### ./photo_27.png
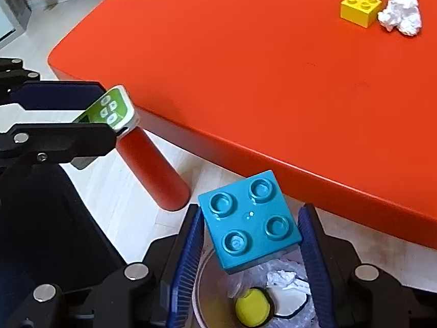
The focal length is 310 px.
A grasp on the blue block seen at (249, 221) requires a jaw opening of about 3.1 centimetres.
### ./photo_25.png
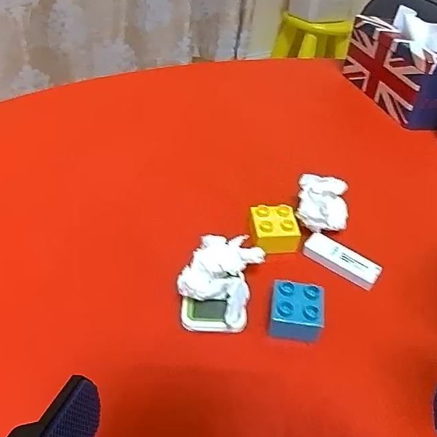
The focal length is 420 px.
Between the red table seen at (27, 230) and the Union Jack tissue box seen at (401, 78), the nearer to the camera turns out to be the red table.
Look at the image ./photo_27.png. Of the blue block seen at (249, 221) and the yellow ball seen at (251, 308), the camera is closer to the blue block.
